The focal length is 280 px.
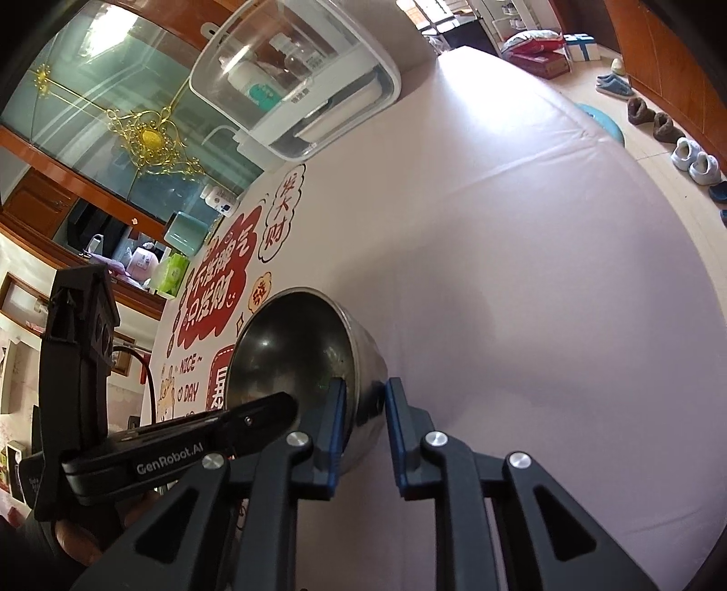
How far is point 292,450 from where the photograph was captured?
0.072 metres

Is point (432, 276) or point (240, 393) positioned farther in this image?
point (432, 276)

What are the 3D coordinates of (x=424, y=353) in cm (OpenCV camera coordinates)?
(3.7, 2.5, 16.9)

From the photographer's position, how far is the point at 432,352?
165 millimetres

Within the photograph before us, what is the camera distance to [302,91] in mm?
295

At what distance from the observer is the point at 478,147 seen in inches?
7.98

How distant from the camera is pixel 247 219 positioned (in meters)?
0.503

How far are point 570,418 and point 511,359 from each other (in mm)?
47

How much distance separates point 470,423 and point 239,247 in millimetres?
471

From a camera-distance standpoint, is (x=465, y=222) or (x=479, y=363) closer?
(x=479, y=363)

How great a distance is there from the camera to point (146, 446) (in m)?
0.070

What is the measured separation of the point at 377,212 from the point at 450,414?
0.190 meters

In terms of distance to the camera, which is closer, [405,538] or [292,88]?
[405,538]

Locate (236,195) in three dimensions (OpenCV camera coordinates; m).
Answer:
(-0.332, -0.305, 0.618)

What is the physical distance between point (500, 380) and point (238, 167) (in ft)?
2.545

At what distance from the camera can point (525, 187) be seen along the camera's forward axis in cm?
16.1

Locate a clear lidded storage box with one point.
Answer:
(295,86)

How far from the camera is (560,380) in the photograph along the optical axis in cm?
11.2
